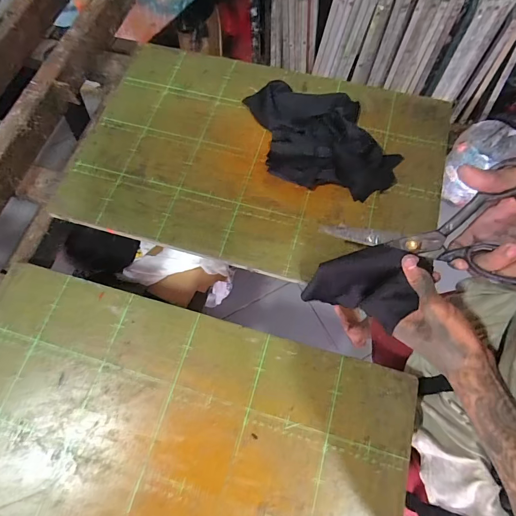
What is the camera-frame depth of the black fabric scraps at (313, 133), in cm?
59.3
